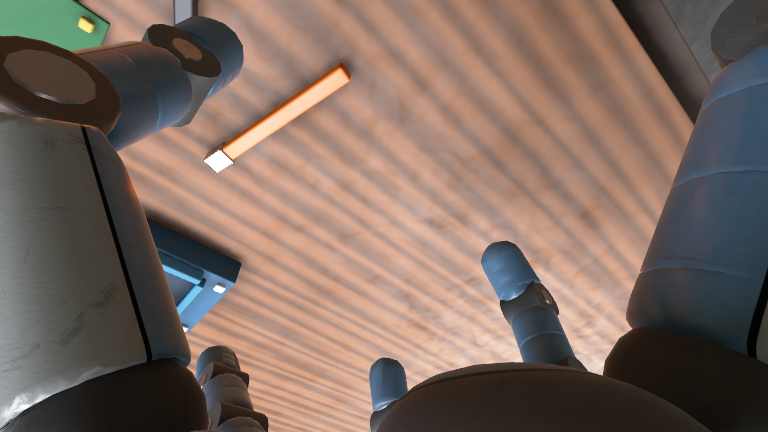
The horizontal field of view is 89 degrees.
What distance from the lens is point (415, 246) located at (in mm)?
394

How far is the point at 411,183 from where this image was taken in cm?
34.3

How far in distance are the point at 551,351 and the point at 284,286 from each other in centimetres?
32.1

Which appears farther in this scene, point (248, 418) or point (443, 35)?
point (443, 35)

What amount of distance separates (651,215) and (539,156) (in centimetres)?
14.4

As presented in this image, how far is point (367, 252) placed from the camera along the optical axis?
397 mm

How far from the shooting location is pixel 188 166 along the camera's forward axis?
1.068ft

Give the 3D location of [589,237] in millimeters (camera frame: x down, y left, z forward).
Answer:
(22, -207, 393)

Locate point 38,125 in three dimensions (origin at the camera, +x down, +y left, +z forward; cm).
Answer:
(-1.5, 5.5, 6.2)

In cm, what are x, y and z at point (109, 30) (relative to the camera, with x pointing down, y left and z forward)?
(-12.2, 18.1, 25.7)

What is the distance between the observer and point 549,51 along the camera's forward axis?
27.4cm

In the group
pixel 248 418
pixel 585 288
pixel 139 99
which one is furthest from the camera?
pixel 585 288

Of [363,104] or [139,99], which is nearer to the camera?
[139,99]

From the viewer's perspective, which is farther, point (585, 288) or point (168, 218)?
point (585, 288)

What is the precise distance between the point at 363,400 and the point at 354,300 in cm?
25.0

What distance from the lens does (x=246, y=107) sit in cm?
29.4

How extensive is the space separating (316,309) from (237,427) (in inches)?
12.25

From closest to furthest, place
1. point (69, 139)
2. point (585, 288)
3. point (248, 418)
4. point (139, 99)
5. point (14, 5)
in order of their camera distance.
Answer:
point (69, 139) < point (139, 99) < point (248, 418) < point (14, 5) < point (585, 288)

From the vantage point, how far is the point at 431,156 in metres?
0.326

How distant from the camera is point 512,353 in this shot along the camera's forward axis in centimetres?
53.1

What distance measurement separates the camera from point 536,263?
0.416 meters

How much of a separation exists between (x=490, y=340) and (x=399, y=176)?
28.9 centimetres

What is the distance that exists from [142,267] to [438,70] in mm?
258
